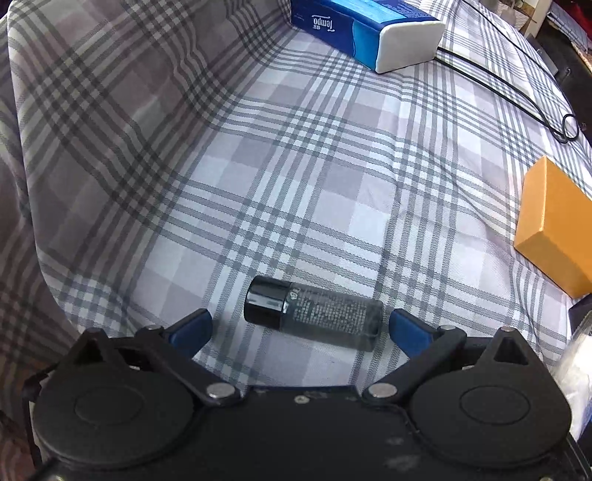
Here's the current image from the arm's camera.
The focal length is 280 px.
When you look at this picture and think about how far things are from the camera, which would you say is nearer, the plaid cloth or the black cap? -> the black cap
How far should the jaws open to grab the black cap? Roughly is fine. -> 20 millimetres
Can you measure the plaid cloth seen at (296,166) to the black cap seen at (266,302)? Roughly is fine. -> 102 millimetres
